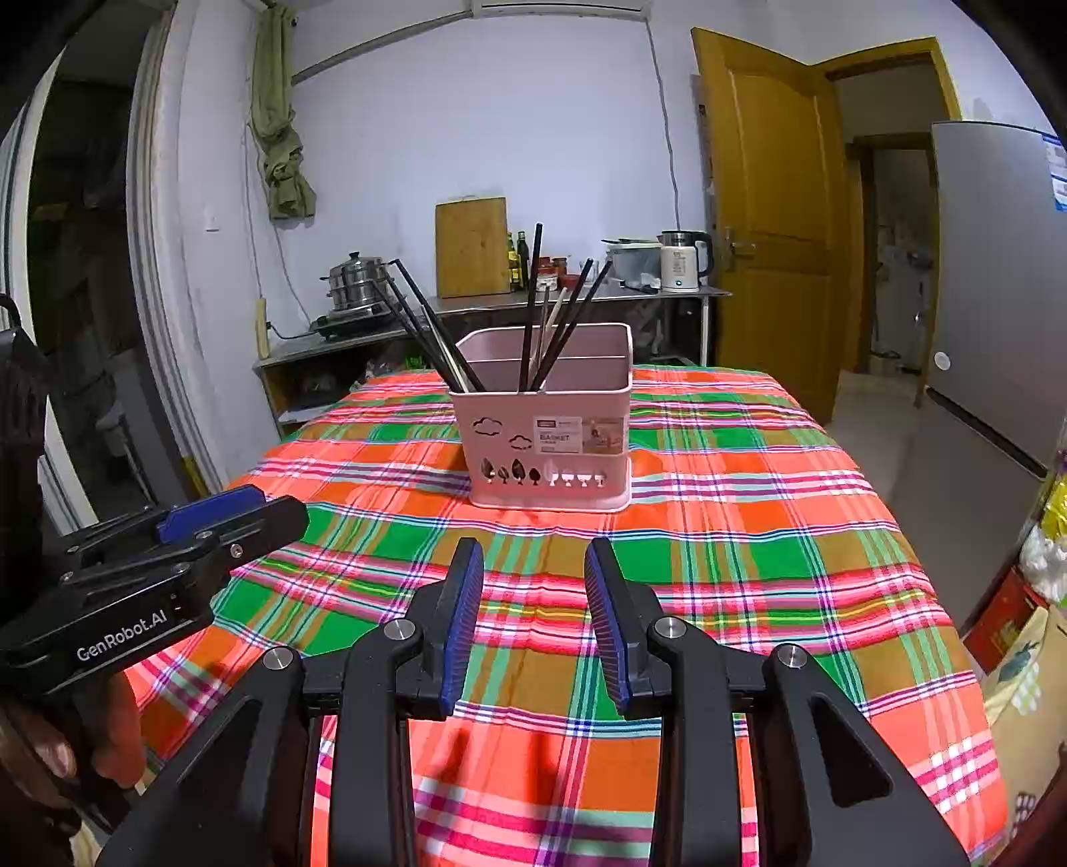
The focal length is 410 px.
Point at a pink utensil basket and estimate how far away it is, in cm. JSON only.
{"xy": [553, 447], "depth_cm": 33.2}
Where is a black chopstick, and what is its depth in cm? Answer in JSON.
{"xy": [550, 359], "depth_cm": 29.7}
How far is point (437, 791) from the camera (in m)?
0.150
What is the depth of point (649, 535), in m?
0.309
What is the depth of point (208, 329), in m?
1.027
